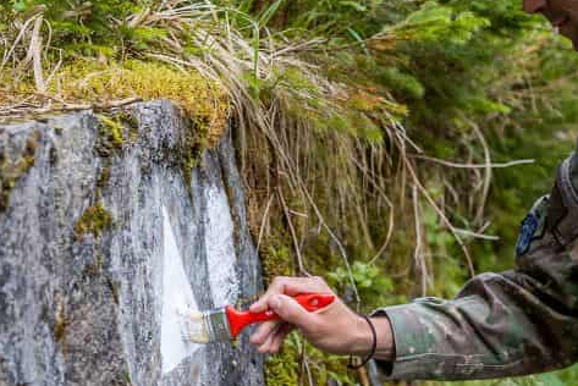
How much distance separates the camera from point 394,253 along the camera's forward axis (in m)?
3.51

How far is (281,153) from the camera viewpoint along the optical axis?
2.70m

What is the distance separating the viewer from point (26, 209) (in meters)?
1.61

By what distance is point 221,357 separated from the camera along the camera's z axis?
2.38 meters

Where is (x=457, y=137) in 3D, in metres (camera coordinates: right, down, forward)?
(0.73, -0.24, 3.98)

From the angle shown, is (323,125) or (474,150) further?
(474,150)

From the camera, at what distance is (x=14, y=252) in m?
1.58

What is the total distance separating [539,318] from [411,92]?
1080mm

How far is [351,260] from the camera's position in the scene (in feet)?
10.4

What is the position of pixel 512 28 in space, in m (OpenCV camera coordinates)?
(0.84, -0.61, 3.42)

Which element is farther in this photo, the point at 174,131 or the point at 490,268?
the point at 490,268

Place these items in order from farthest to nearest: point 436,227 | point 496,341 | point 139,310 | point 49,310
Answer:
point 436,227 → point 496,341 → point 139,310 → point 49,310

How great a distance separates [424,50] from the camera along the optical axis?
3.22 m

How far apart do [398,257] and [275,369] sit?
978 millimetres

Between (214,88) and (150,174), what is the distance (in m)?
0.43

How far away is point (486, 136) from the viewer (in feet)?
13.8

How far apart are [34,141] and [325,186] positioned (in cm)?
141

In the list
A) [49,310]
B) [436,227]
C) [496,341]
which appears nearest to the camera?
[49,310]

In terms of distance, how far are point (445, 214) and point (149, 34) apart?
191 centimetres

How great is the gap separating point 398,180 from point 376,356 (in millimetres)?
1214

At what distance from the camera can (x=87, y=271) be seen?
5.92 ft

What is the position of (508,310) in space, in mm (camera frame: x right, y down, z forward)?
(583, 310, 2481)

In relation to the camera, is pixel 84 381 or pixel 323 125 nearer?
pixel 84 381
